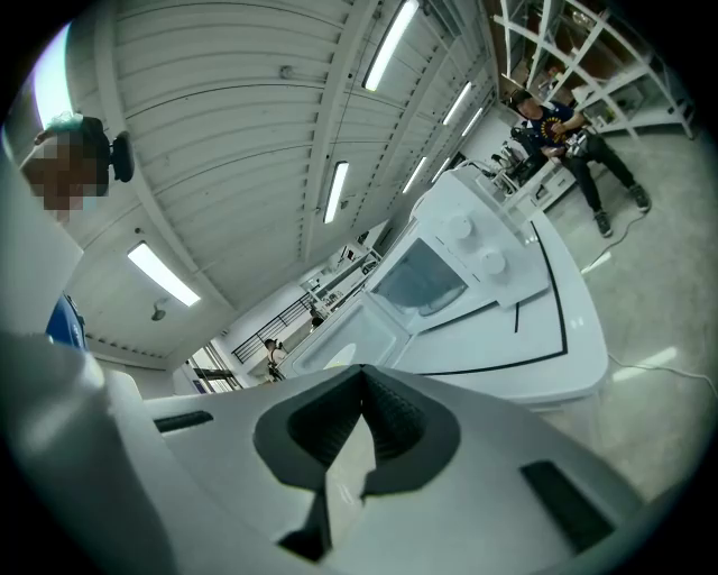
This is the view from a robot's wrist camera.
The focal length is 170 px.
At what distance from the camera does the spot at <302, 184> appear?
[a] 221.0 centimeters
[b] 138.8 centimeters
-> a
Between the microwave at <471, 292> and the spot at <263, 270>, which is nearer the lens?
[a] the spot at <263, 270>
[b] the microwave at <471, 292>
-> b
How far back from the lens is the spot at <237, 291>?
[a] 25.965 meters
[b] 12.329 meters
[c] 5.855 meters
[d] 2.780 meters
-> d
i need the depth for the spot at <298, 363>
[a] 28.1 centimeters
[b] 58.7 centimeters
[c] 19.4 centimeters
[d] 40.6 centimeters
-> d
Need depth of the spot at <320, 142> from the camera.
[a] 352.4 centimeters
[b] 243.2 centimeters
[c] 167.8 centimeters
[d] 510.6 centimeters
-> c
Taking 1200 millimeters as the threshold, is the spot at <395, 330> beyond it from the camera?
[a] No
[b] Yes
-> a
